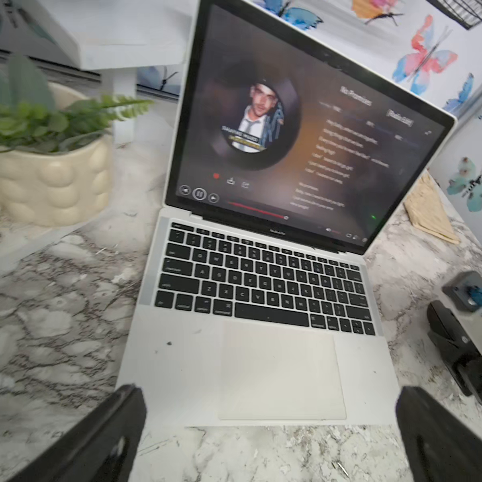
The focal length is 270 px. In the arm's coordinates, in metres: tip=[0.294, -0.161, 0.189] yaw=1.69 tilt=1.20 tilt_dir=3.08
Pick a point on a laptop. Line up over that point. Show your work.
Laptop: at (304, 148)
Spot straight below the gripper: (182, 448)
Offset right in the image ≈ 0.062 m
Offset up in the image ≈ 0.249 m
Image right, in the arm's axes = (cos(yaw), sin(yaw)) = (cos(1.69), sin(1.69)) = (-0.119, 0.993)
Image up, in the arm's axes = (-sin(yaw), cos(yaw)) = (-0.993, -0.119)
Move = offset right * image right + offset up * image up = 0.062 * (-0.119, 0.993) + 0.249 * (-0.993, -0.119) = (-0.255, 0.032) m
Target = tip + move = (0.294, -0.161) + (-0.255, 0.032) = (0.039, -0.129) m
Length of the move = sqrt((-0.255)^2 + 0.032^2) = 0.257 m
Lined up before moving (within 0.02 m)? 0.257 >= 0.02, so no
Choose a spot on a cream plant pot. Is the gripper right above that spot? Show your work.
Cream plant pot: at (53, 189)
Spot straight below the gripper: (182, 448)
Offset right in the image ≈ -0.147 m
Offset up in the image ≈ 0.155 m
Image right, in the arm's axes = (cos(yaw), sin(yaw)) = (cos(1.69), sin(1.69)) = (-0.119, 0.993)
Image up, in the arm's axes = (-sin(yaw), cos(yaw)) = (-0.993, -0.119)
Move = offset right * image right + offset up * image up = -0.147 * (-0.119, 0.993) + 0.155 * (-0.993, -0.119) = (-0.136, -0.164) m
Target = tip + move = (0.294, -0.161) + (-0.136, -0.164) = (0.158, -0.325) m
Length of the move = sqrt((-0.136)^2 + (-0.164)^2) = 0.213 m
Lined up (within 0.02 m)? 0.213 >= 0.02, so no
